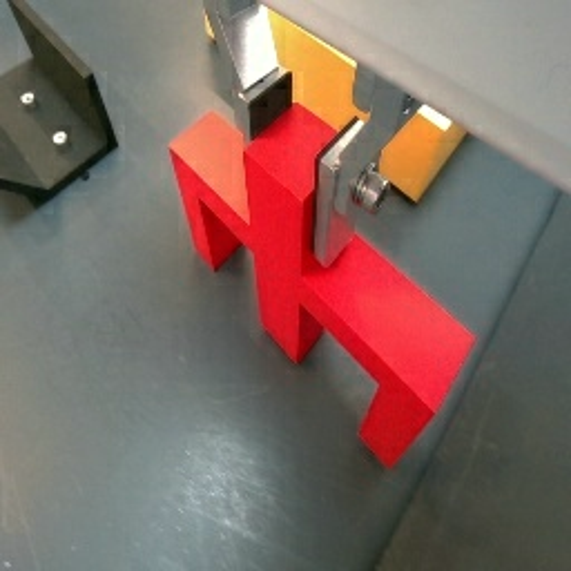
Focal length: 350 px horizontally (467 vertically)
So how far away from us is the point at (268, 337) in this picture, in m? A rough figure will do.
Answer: 0.21 m from the camera.
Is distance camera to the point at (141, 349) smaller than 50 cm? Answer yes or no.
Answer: yes
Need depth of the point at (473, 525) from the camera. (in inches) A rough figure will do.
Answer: It's about 6 in away.
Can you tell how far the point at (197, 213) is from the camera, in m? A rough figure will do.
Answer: Depth: 0.21 m.
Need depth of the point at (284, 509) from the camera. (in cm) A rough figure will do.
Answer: It's roughly 18 cm from the lens.
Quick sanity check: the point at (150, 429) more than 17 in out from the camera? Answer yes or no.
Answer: no
